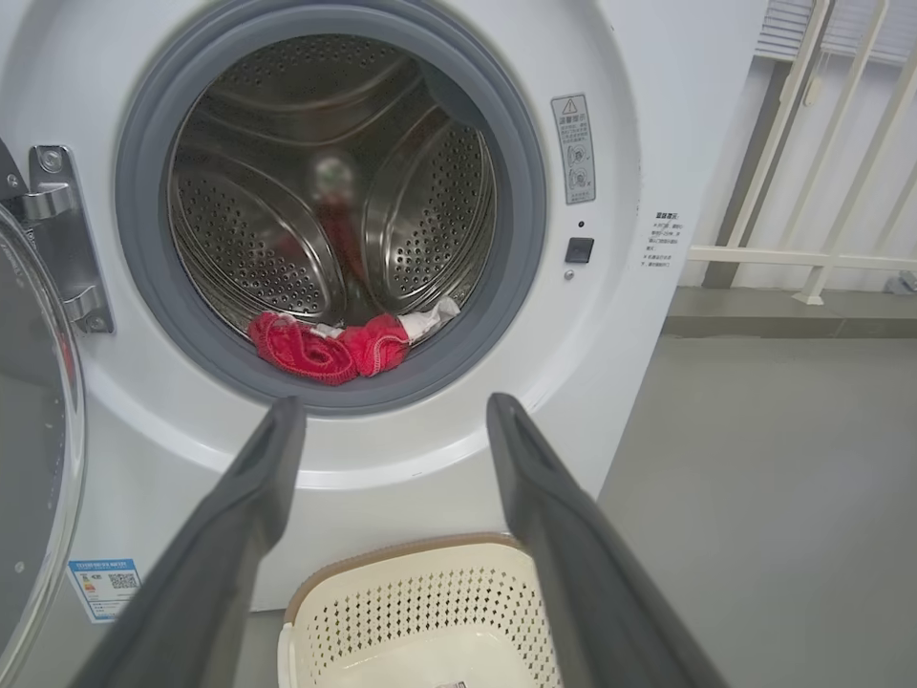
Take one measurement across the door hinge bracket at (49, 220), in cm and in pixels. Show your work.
Physical span: about 12.5 cm
Opposite edges: (31, 148), (77, 326)
Span in the image = sqrt((77 - 31)^2 + (326 - 148)^2) = 184 px
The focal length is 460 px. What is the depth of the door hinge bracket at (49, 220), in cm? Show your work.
Distance from the camera = focal length * physical span / span in the image = 460 * 12.5 / 184 = 31.2 cm
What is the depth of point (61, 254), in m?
0.334
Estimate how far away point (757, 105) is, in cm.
133.4
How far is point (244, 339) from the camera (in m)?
0.460
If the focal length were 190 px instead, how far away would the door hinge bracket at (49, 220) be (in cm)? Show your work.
Distance from the camera = focal length * physical span / span in the image = 190 * 12.5 / 184 = 12.9 cm
